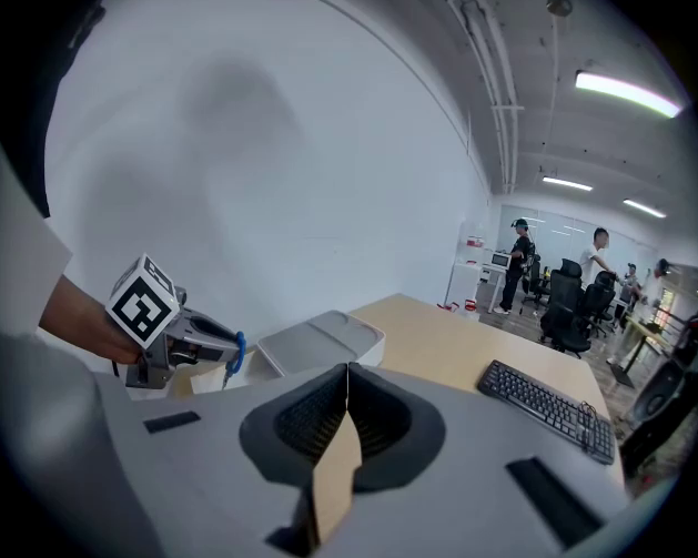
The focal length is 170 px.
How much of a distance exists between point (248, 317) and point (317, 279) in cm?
24.3

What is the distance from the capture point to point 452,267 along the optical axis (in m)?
1.656

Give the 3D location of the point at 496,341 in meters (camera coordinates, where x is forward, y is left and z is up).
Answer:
(0.487, -0.553, -0.230)

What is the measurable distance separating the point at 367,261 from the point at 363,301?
17.9cm

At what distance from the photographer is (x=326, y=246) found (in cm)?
54.1

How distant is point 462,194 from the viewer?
1.439 m

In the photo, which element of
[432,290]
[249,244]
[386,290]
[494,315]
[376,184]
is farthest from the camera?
[494,315]

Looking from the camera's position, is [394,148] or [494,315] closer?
[394,148]

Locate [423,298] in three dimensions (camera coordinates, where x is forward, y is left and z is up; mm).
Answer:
(1253, -584, -156)

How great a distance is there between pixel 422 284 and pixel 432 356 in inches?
31.52

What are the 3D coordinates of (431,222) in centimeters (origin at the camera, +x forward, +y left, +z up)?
(104.0, -55.2, 38.3)

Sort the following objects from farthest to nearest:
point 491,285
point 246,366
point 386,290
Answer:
point 491,285, point 386,290, point 246,366

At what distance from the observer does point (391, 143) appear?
61.6 cm

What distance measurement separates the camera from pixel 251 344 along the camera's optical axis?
0.435 m

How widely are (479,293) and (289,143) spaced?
4348 millimetres

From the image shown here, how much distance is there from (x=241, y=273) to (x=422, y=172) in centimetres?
101.9

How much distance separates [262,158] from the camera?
0.339m

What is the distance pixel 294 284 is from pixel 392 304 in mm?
482

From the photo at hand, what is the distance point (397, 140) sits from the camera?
0.638m

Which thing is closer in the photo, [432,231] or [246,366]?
[246,366]

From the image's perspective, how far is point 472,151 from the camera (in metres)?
1.532

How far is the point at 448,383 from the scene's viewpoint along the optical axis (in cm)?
34.0

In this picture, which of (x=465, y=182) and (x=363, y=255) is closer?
(x=363, y=255)
